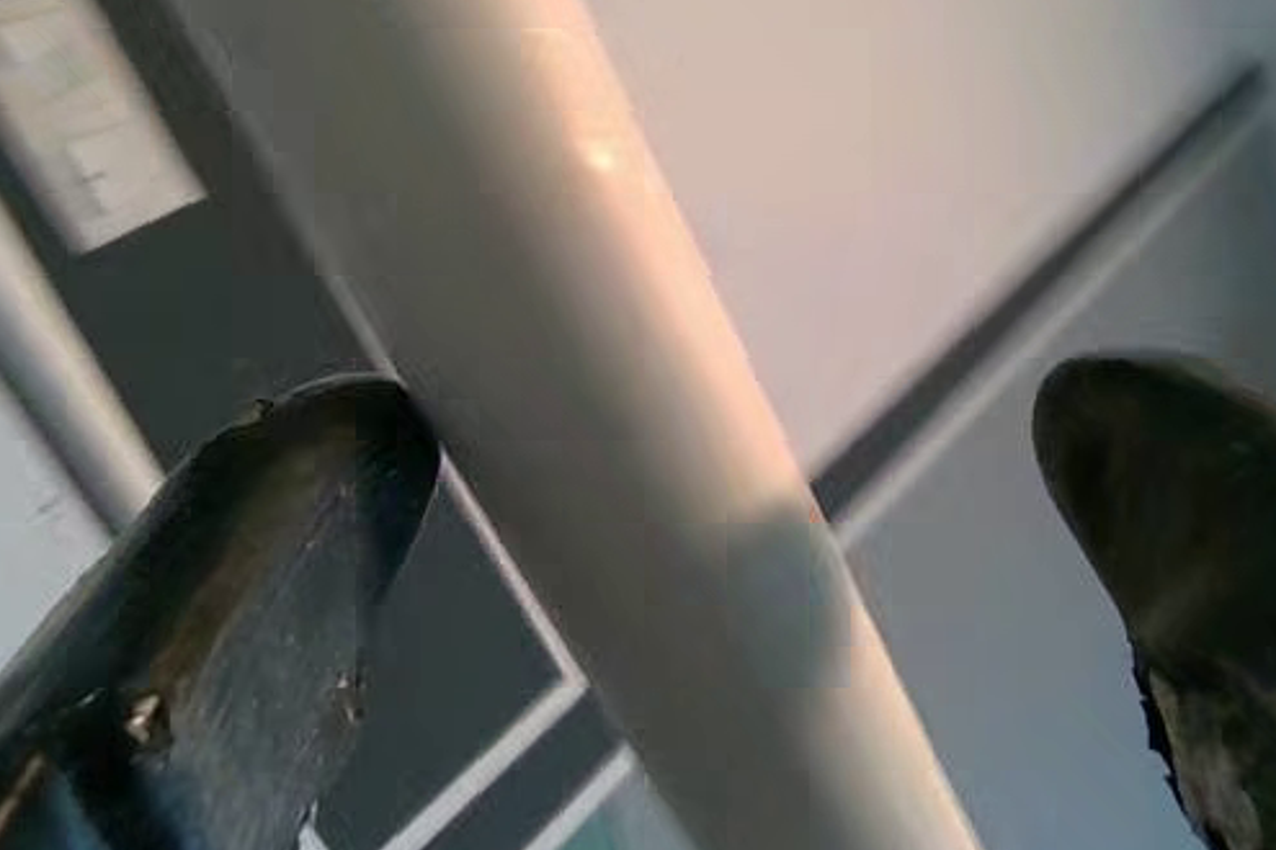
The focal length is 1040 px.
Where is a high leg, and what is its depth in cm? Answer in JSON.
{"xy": [565, 217], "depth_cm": 7.9}
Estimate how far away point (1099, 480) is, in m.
0.084
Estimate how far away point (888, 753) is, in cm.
9.6
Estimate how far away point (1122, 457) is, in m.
0.084
